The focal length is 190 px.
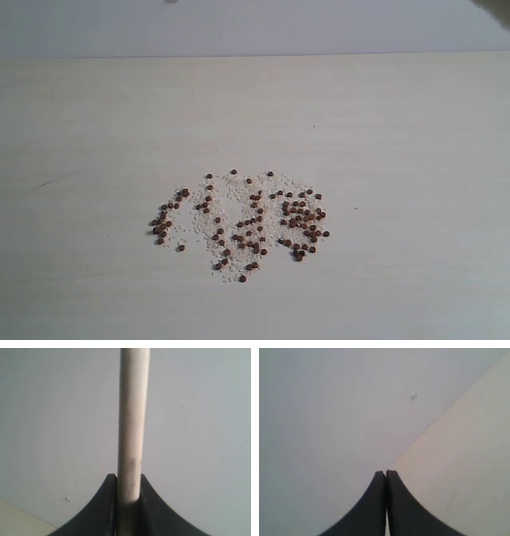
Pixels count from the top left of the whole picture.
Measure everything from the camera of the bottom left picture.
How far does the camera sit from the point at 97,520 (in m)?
0.070

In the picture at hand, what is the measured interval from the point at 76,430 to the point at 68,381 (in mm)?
160

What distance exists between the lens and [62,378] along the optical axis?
2.099 feet

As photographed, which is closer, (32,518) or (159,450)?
(159,450)

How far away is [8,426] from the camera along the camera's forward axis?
29.83 inches

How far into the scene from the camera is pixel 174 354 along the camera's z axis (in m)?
0.509

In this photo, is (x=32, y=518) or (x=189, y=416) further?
(x=32, y=518)

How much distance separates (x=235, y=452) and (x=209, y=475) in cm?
8.8

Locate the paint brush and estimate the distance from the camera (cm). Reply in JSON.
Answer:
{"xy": [133, 418], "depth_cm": 7.7}

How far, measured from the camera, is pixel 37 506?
2.468 feet

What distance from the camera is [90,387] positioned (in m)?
0.606

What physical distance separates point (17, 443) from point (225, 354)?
752 mm

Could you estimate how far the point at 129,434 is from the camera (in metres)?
0.080

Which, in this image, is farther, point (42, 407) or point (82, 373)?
point (42, 407)

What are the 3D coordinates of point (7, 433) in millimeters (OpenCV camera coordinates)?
(-459, -2, 764)

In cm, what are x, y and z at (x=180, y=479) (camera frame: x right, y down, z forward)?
(15.4, 12.4, 53.8)

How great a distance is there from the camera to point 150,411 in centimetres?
55.0
